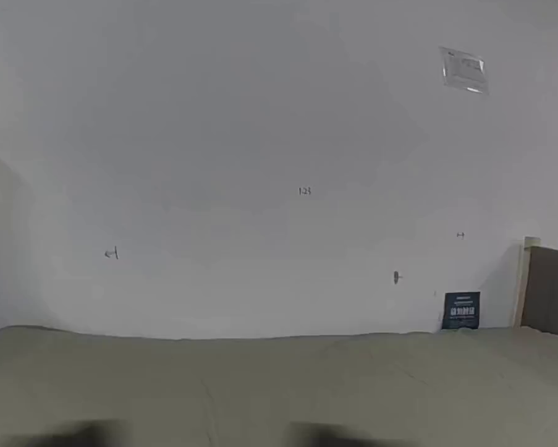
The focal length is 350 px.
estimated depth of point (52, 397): 57.1 centimeters.
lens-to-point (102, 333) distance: 105.5 centimeters.
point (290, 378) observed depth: 78.4 centimeters.
